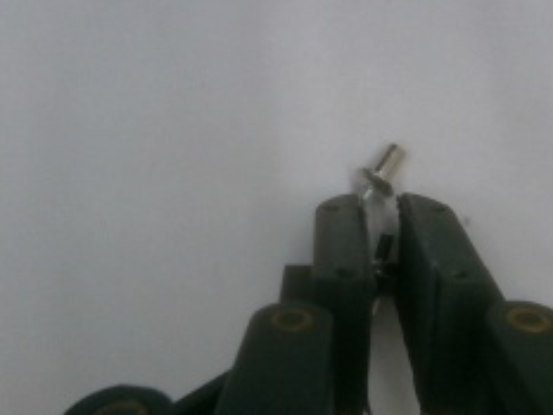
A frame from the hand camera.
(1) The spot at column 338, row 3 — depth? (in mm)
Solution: 118 millimeters
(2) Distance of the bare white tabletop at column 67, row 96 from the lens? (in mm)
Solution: 123 millimeters
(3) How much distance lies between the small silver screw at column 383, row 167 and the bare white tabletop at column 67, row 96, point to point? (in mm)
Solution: 74 millimeters
